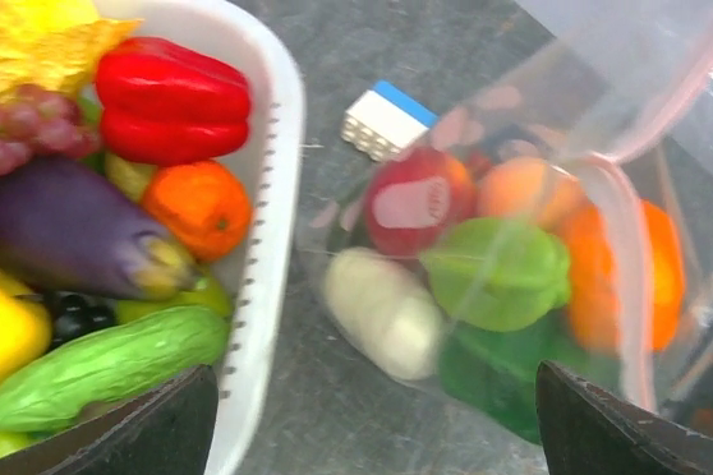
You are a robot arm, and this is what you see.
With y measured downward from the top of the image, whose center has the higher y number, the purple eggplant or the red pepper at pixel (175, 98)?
The purple eggplant
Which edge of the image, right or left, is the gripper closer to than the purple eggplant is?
Right
